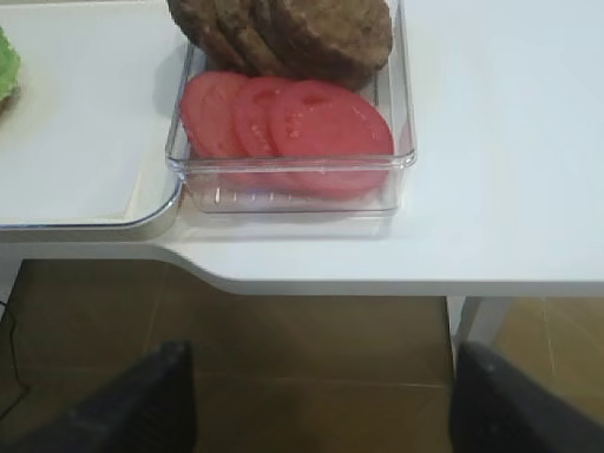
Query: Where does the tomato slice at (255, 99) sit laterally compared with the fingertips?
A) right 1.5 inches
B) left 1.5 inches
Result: B
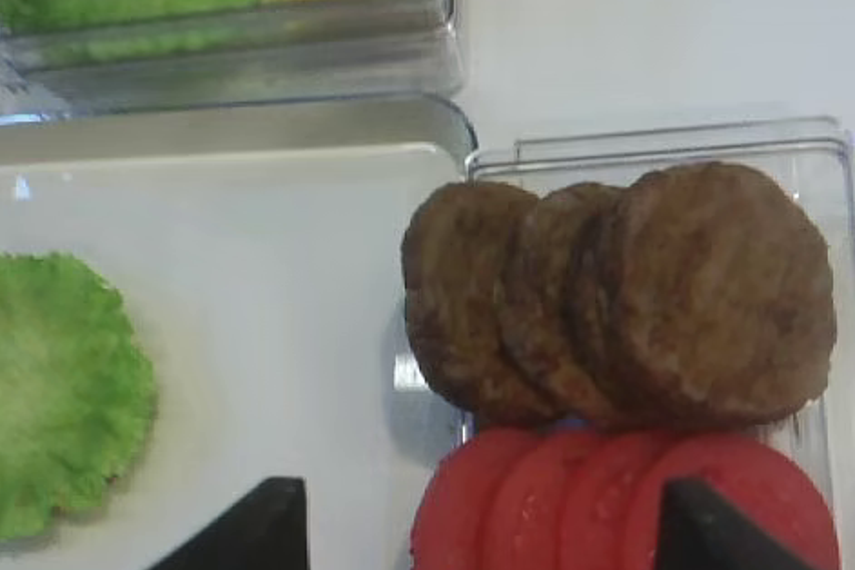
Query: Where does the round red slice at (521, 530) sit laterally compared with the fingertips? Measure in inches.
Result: right 0.5 inches
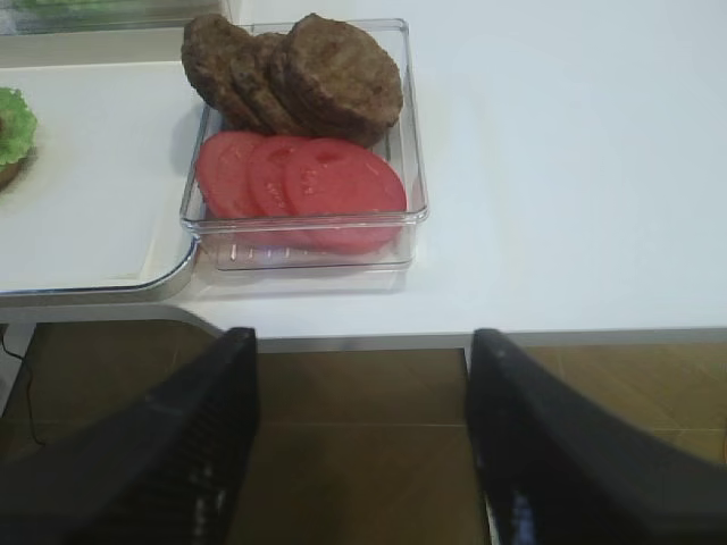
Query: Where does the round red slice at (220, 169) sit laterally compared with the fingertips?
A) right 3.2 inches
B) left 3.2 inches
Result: B
